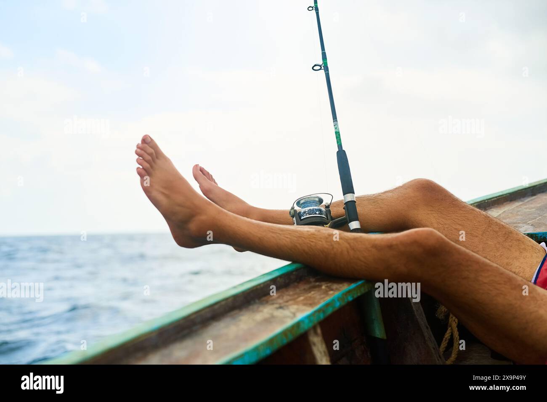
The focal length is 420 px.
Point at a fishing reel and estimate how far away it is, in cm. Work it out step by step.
Location: (315, 211)
Endpoints: (291, 207), (346, 217)
Size in pixels = √((346 - 291)² + (217 - 207)²) = 56 px
Real size ≈ 13.0 cm
Distance = focal length · real size / size in pixels = 420 · 13.0 / 56 = 97.5 cm
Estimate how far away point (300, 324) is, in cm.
56.7
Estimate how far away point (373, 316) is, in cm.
75.2
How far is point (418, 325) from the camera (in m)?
0.833
